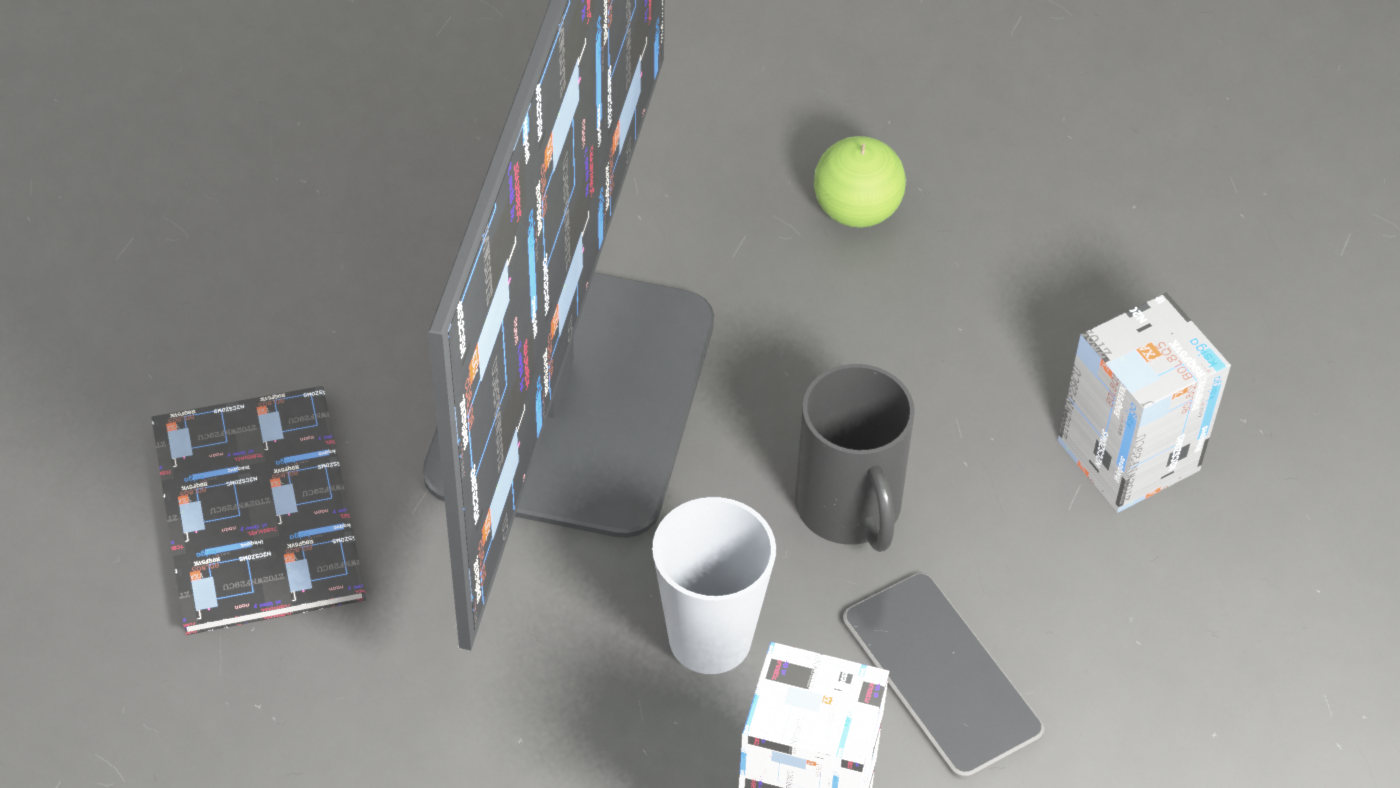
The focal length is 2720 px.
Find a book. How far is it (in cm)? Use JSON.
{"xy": [256, 510], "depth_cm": 187.8}
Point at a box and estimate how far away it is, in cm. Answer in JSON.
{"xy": [1142, 401], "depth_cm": 180.7}
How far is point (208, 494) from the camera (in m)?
1.885
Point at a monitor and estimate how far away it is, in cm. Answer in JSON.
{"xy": [535, 306], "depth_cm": 172.1}
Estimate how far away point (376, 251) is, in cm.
203.2
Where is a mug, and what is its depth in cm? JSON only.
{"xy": [848, 478], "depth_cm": 182.1}
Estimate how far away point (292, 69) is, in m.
2.140
